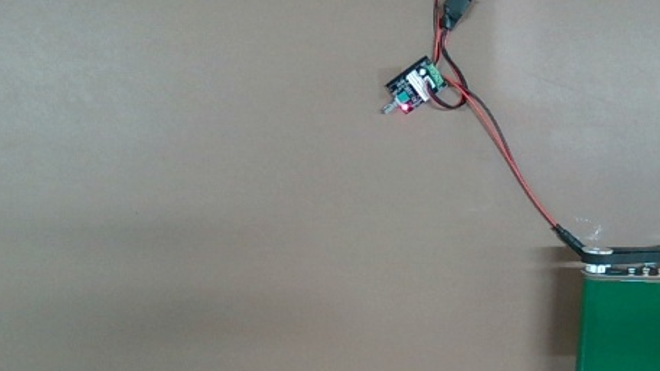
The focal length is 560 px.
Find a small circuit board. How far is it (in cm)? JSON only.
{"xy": [413, 87], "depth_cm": 54.0}
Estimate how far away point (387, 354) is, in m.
0.588
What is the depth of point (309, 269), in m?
0.573
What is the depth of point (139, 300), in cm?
57.0
